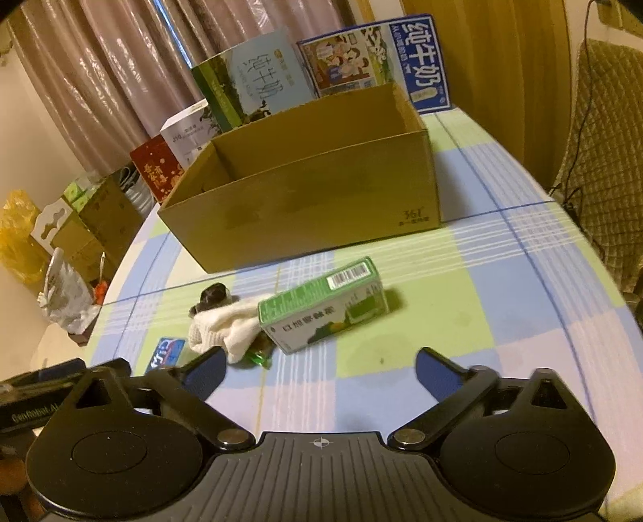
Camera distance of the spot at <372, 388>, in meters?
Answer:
0.248
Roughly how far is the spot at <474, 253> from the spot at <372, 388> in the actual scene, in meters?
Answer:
0.183
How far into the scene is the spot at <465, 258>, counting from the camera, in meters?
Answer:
0.301
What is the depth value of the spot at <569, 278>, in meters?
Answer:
0.234
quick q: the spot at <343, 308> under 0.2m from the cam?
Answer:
nope
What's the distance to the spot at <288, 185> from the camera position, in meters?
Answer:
0.306
